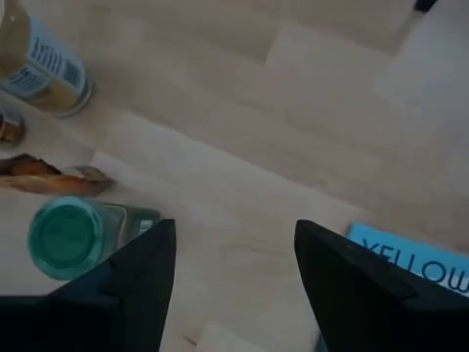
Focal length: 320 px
The green jar at pixel x=71, y=235 lies to the gripper's left.
In the photo, the blue book at pixel x=438, y=274 is found to the right of the gripper.
In the tool frame, the blue book at pixel x=438, y=274's up/down displacement from the approach line is 87 millimetres down.
